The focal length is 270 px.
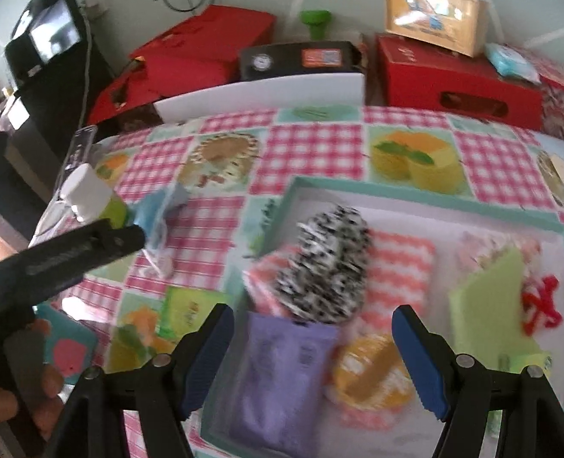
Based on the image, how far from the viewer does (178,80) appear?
1.373 ft

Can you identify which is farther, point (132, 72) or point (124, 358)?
point (132, 72)

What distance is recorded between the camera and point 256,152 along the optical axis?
1.054ft

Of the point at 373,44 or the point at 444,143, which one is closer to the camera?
the point at 444,143

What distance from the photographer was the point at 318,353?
148 millimetres

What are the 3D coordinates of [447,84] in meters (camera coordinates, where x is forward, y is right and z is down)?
(0.333, 0.270, -0.249)

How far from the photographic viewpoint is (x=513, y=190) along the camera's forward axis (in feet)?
0.691

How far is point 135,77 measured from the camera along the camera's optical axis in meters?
0.504

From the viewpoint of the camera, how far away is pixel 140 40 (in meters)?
0.587

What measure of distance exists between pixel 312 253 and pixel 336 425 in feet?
0.399

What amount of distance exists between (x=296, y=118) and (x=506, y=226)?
11.48 inches

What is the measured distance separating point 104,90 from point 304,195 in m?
0.712

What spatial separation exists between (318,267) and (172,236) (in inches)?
7.22

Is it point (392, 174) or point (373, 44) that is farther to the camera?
point (373, 44)

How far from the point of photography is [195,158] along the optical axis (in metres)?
0.345

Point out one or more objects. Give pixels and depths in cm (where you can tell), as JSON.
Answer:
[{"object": "pink zigzag cloth", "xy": [400, 273], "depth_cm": 17.6}, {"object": "purple pouch", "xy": [278, 385], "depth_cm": 14.9}, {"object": "red bow", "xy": [540, 305]}, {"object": "teal-rimmed tray", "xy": [426, 194], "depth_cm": 20.2}, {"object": "black case", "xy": [301, 58], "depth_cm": 35.4}, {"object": "green cloth", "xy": [495, 308], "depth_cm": 13.1}]

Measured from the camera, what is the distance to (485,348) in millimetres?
112

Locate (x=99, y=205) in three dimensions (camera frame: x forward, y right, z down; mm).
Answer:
(247, -208, -28)
